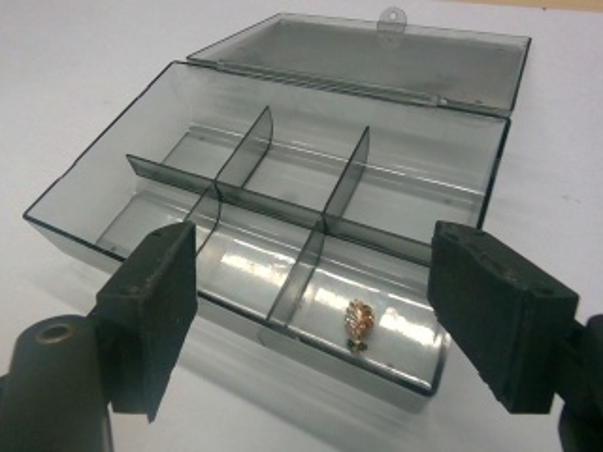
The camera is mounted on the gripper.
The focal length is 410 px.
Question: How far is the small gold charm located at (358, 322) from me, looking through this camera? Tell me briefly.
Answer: 0.168 meters, roughly.

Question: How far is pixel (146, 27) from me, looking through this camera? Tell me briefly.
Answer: 0.358 meters, roughly.

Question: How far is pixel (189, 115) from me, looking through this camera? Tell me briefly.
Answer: 0.260 meters, roughly.

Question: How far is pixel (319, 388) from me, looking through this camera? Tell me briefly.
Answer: 0.165 meters, roughly.

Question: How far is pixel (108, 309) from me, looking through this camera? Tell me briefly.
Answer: 0.067 meters, roughly.

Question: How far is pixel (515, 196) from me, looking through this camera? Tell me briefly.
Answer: 0.209 meters, roughly.

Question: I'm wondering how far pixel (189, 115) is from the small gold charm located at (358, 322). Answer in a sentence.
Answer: My estimate is 0.173 meters.

